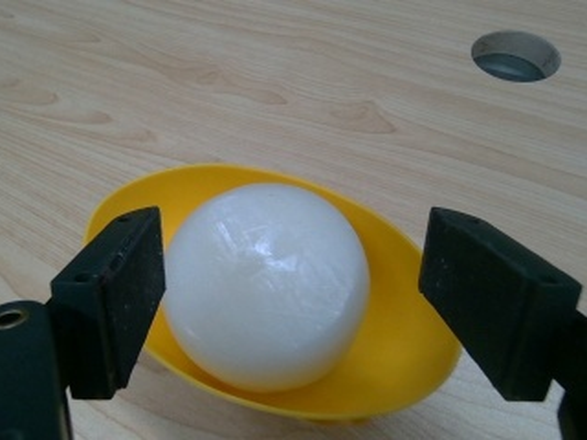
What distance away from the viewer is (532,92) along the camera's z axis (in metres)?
0.242

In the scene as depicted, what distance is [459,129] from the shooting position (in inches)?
9.06

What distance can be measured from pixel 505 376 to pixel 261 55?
0.248 meters

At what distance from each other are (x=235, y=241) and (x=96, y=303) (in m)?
0.060

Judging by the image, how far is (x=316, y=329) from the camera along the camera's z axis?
11.1 centimetres

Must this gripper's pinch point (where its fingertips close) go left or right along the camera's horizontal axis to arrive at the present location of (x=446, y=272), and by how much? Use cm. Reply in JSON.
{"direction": "right", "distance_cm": 3.5}

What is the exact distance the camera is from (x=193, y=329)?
0.373 feet

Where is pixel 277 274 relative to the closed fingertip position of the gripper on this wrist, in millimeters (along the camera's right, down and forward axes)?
(-4, 9, 3)

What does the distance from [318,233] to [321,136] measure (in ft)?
0.394

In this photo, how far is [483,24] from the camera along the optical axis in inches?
10.92

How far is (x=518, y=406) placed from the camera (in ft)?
0.511

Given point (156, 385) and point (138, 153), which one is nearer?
point (156, 385)

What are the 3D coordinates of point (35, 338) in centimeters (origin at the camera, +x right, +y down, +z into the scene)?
(-3.9, 1.8, 5.7)

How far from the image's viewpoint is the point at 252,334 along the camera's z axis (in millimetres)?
110

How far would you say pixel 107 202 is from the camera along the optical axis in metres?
0.144

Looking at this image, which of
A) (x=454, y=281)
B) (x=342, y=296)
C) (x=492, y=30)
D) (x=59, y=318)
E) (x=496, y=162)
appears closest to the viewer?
(x=59, y=318)

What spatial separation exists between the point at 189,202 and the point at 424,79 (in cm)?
17.4

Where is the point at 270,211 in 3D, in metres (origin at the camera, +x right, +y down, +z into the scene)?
(-0.008, -0.003, 0.127)

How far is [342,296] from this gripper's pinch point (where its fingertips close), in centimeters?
2.1

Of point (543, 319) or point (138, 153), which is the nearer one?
point (543, 319)

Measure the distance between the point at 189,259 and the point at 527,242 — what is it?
0.156 meters

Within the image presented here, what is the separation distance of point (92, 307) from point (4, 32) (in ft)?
1.169

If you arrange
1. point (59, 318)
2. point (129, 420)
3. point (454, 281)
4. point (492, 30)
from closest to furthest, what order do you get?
point (59, 318) < point (454, 281) < point (129, 420) < point (492, 30)

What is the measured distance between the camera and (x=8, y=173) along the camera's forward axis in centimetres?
22.6

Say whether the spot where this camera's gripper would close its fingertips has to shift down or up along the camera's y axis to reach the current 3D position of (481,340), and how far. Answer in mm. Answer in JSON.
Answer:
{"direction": "down", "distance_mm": 18}

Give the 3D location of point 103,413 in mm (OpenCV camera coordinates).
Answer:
(-78, 79, 156)
